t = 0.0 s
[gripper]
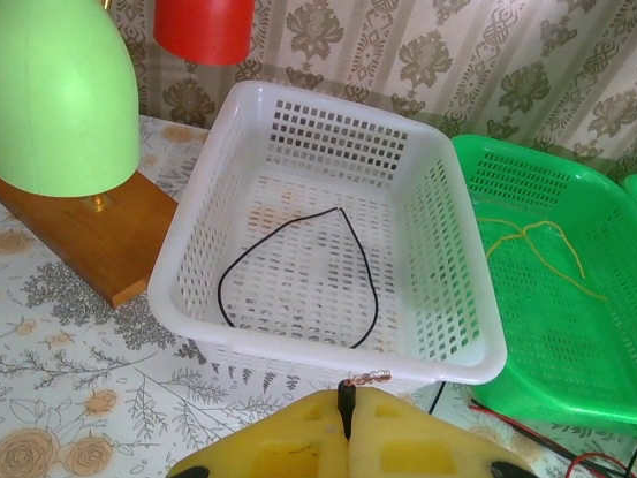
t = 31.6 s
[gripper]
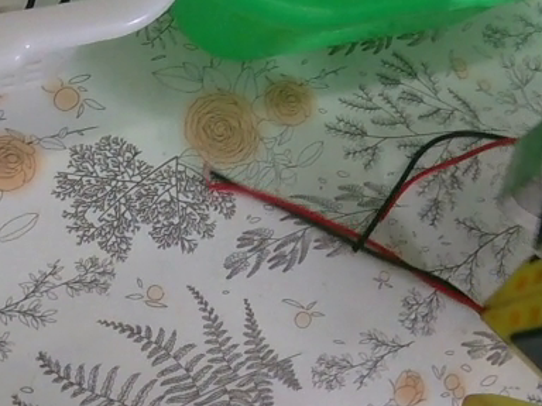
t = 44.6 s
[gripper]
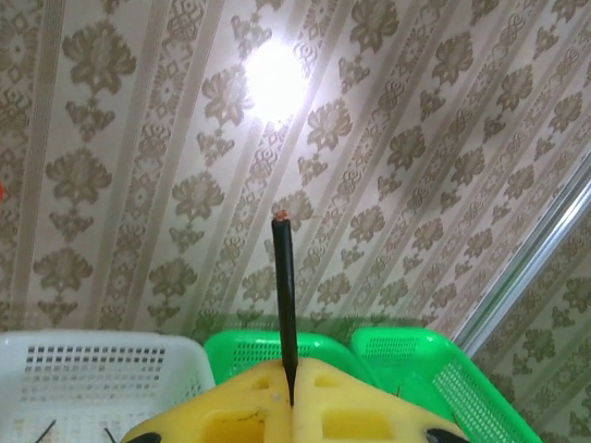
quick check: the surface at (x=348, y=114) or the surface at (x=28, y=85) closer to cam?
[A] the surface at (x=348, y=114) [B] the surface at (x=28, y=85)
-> B
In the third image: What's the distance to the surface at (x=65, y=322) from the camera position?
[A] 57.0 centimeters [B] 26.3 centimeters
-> A
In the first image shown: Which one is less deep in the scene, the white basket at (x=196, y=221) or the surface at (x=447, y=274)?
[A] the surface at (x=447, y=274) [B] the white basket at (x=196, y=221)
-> B
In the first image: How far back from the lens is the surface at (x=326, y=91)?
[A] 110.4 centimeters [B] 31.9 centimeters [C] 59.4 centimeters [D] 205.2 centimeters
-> C
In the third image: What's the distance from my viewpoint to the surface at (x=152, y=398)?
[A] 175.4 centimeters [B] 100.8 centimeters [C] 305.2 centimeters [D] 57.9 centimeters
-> D
